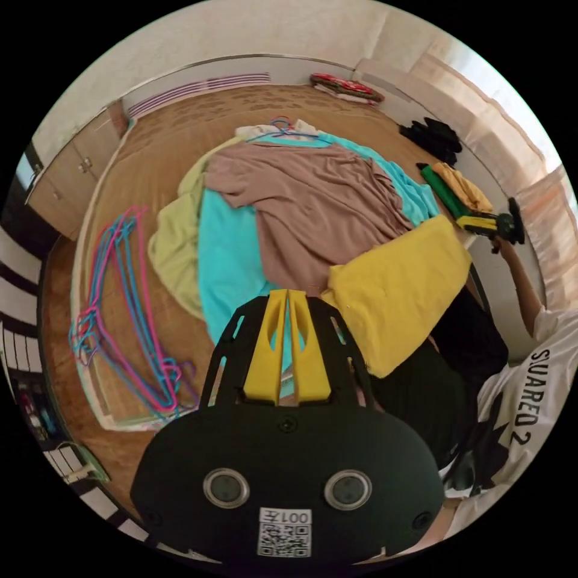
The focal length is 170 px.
Say whether the spot at (371, 246) sits closer to the lens than the spot at (245, 371) does.
no
Say whether the spot at (156, 380) sits closer to the lens than the spot at (217, 191) does.
yes
Say whether the spot at (428, 369) sits closer to the lens than the spot at (143, 259) does.
yes
